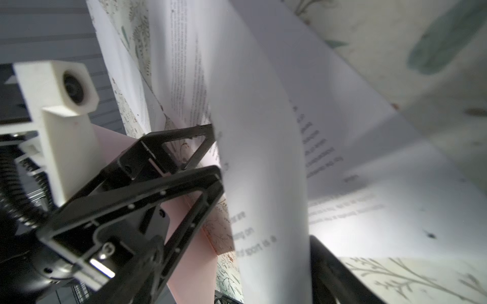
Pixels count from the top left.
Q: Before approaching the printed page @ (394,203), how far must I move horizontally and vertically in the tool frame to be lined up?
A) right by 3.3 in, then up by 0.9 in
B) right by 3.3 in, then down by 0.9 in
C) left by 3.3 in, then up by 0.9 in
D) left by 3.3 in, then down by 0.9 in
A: A) right by 3.3 in, then up by 0.9 in
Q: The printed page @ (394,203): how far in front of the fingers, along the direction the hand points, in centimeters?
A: 0.5 cm
